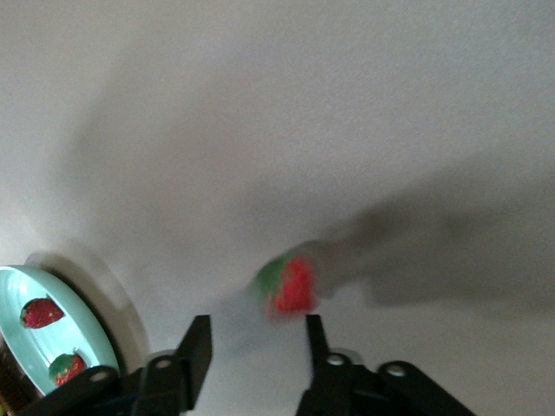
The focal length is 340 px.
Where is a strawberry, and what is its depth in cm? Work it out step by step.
Pixel: (39, 312)
Edges: (33, 300), (46, 325)
Span in the image = √((46 − 33)² + (325 − 300)²) = 28 px
Actual span ≈ 2.8 cm
Depth = focal length × actual span / span in the image = 340 × 2.8 / 28 = 34.0 cm
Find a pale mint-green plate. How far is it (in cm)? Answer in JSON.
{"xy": [20, 286], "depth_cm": 34.6}
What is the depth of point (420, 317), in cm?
16.8
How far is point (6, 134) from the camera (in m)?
0.290
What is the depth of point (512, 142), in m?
0.128
